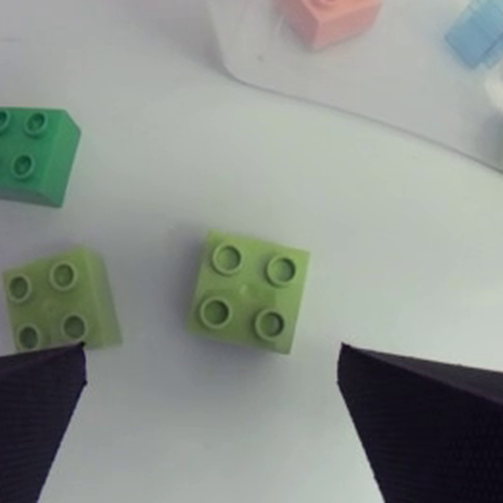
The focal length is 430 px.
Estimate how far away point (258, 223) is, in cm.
14.9
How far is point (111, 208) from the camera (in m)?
0.152
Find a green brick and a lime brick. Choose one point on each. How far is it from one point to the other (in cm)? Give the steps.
Green brick: at (27, 151), depth ≈ 13.8 cm
Lime brick: at (250, 290), depth ≈ 12.6 cm
Gap across the image ≈ 8.8 cm
Depth gap = 13.8 - 12.6 = 1.2 cm
Straight-line distance = sqrt(gap across the image^2 + depth gap^2) = sqrt(8.8^2 + 1.2^2) = 8.9 cm
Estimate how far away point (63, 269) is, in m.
0.131
